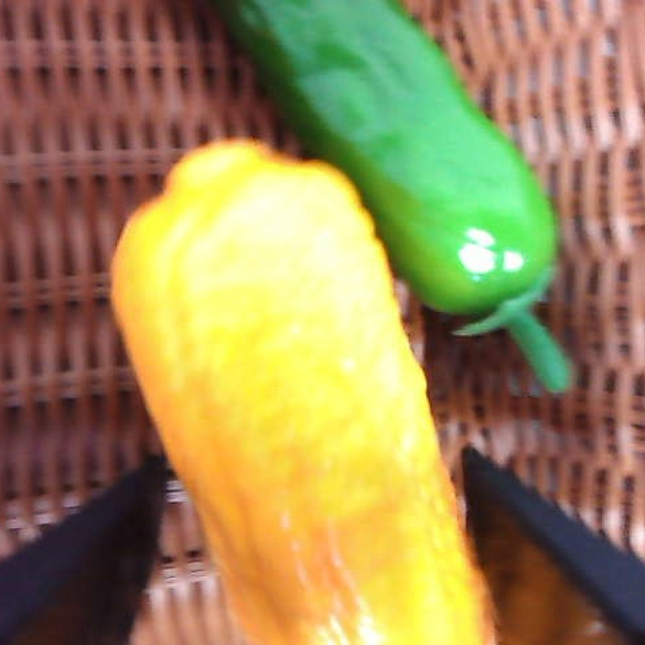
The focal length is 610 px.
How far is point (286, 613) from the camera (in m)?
0.094
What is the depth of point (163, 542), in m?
0.134
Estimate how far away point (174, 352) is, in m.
0.091
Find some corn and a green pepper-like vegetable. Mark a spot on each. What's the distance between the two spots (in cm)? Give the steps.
Corn: at (294, 402), depth ≈ 9.1 cm
Green pepper-like vegetable: at (407, 153), depth ≈ 10.9 cm
Offset across the image ≈ 4.6 cm
Depth offset = 10.9 - 9.1 = 1.8 cm
Total distance = sqrt(offset across the image^2 + depth offset^2) = sqrt(4.6^2 + 1.8^2) = 4.9 cm
